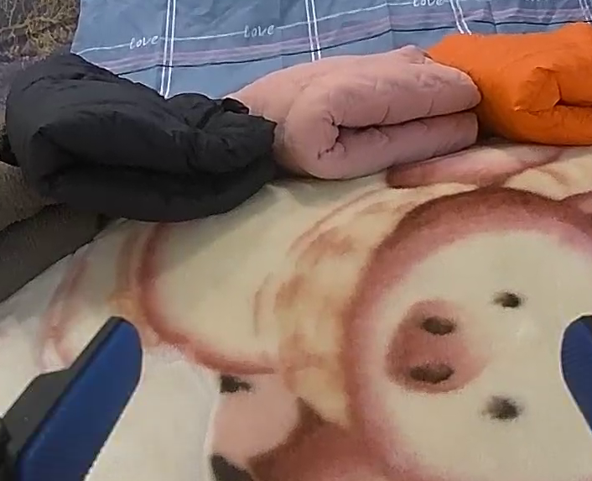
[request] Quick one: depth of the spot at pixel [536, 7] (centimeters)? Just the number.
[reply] 90
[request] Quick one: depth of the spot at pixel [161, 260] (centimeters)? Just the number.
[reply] 37
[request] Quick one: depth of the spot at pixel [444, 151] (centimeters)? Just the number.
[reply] 44
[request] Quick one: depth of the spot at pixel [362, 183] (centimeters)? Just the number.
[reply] 41
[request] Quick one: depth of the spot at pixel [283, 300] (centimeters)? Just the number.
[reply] 31
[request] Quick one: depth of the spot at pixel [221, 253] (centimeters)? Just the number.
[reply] 36
